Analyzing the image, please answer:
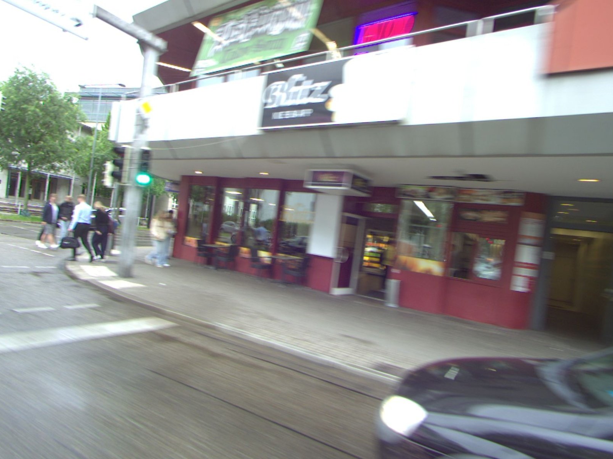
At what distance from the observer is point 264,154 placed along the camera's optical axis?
8.06m

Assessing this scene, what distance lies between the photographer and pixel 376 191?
34.0ft

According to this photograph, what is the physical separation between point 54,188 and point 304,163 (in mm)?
43519

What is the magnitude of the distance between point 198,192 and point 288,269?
5.27 metres

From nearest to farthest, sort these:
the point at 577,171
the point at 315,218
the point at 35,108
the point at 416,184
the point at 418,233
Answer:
the point at 577,171, the point at 416,184, the point at 315,218, the point at 418,233, the point at 35,108

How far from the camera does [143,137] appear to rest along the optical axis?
886cm

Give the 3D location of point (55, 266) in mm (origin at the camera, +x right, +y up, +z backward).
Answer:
(-6626, -944, -9648)

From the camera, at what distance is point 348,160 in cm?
733

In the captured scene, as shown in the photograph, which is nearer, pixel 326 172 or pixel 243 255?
pixel 326 172

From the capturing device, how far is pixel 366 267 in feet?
57.3

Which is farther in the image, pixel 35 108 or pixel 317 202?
pixel 35 108

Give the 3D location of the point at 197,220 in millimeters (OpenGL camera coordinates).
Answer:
(-4027, 325, -13816)

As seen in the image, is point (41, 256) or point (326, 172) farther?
point (41, 256)

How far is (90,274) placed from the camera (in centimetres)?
891

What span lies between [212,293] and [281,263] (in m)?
3.39

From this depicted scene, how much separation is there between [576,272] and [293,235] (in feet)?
54.9

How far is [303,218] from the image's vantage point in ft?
35.8

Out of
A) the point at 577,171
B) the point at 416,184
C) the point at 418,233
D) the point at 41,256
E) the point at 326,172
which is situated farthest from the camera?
the point at 418,233

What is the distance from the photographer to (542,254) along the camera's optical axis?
27.8 feet

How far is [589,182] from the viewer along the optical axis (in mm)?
6682

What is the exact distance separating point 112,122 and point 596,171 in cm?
1148

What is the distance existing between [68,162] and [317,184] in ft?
78.8

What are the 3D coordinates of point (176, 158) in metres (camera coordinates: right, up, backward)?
(-3.47, 1.81, -9.93)
